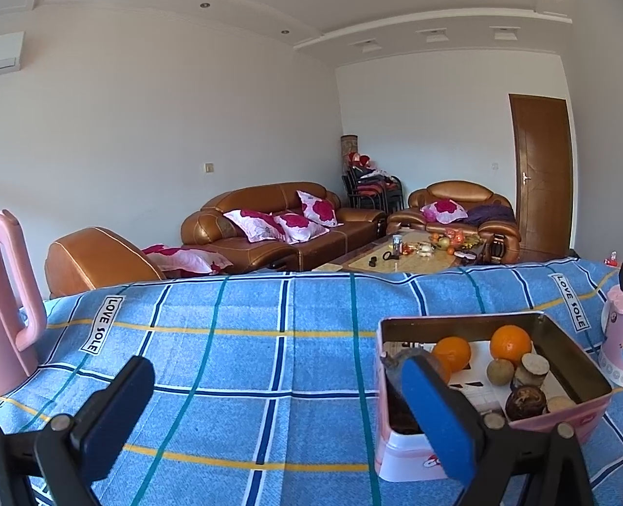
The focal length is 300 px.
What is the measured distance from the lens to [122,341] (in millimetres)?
285

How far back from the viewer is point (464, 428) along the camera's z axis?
0.064 m

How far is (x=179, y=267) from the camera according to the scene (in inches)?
51.23

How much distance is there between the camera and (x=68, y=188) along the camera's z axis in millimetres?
1556

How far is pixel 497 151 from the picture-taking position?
127.06 inches

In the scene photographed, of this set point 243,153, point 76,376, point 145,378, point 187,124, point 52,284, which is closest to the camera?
point 145,378

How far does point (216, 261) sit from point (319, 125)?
3.016 meters

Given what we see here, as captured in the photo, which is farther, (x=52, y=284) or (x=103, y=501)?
(x=52, y=284)

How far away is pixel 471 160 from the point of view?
345.3cm

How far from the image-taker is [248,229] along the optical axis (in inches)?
87.25

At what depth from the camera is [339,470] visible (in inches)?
6.30

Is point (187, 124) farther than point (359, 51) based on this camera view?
No

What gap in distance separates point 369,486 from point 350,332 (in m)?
0.170

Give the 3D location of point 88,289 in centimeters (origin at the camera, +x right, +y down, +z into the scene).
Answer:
(-76.8, 11.6, 81.9)

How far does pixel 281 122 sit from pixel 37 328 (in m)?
3.454

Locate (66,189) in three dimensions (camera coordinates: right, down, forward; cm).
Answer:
(-170.2, -49.7, 154.3)

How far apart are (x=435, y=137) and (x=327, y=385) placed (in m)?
4.177

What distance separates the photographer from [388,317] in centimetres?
27.5

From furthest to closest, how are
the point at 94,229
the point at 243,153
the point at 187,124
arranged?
1. the point at 243,153
2. the point at 187,124
3. the point at 94,229

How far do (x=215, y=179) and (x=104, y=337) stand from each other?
8.387 feet

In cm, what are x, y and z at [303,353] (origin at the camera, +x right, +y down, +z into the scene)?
(-0.7, 10.1, 28.9)

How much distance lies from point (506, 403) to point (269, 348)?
23.5cm

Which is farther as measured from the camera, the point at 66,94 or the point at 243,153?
the point at 243,153
